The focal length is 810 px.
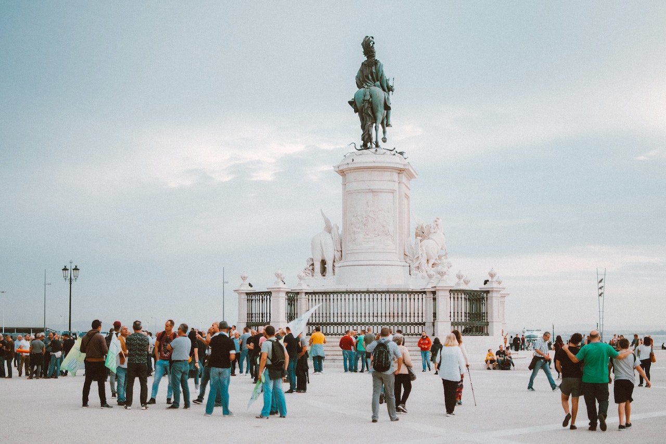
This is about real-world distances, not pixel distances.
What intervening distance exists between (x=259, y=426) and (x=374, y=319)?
1775cm

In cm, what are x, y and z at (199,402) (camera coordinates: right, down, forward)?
(-252, 340, 1534)

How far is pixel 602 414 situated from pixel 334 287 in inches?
776

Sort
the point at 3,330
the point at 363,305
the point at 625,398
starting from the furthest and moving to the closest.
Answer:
the point at 3,330 → the point at 363,305 → the point at 625,398

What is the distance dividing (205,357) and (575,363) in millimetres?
9105

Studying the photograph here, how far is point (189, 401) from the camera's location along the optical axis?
1466 cm

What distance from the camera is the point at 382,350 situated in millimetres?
13172

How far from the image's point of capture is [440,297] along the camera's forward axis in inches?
1139

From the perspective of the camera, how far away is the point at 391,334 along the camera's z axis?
91.8ft

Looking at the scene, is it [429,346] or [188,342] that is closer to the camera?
[188,342]

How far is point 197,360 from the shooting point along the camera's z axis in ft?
53.1

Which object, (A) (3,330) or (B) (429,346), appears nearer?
(B) (429,346)

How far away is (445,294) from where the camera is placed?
95.2ft

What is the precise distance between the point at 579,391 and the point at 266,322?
19.5 m

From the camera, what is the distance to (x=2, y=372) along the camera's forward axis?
24875 millimetres

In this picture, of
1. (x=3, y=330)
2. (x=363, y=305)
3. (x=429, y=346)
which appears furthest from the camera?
(x=3, y=330)

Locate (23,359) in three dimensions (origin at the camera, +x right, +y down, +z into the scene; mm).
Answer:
(-10035, 4466, 26328)

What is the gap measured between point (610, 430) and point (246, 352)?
43.9 feet

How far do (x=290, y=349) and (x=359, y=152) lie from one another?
1713cm

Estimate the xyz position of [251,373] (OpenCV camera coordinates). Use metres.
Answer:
(-2.21, 4.08, 21.92)

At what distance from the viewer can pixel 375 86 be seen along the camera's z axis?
1339 inches

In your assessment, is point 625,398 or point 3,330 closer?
point 625,398

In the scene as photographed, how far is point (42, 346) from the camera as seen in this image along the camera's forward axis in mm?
23938
